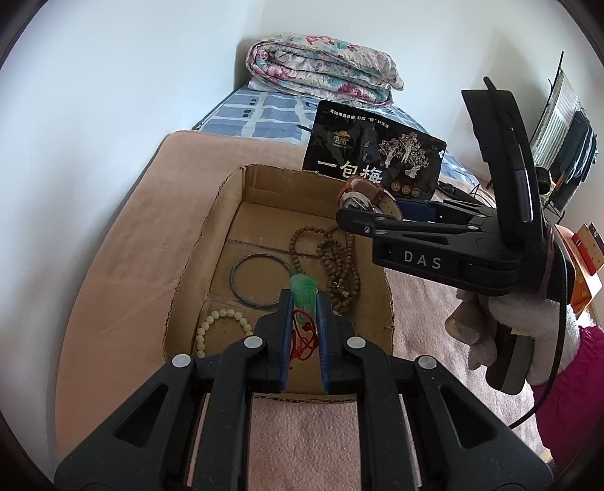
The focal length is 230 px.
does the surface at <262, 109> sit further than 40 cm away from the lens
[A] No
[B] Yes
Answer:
[B] Yes
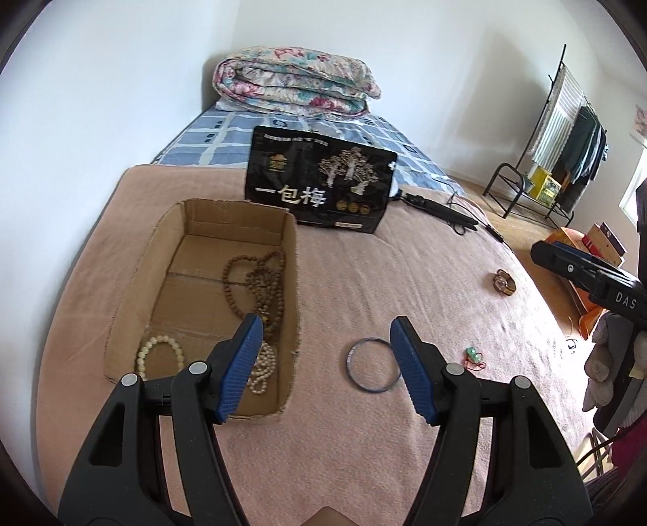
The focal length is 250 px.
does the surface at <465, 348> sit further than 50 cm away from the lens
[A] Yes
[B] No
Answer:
[B] No
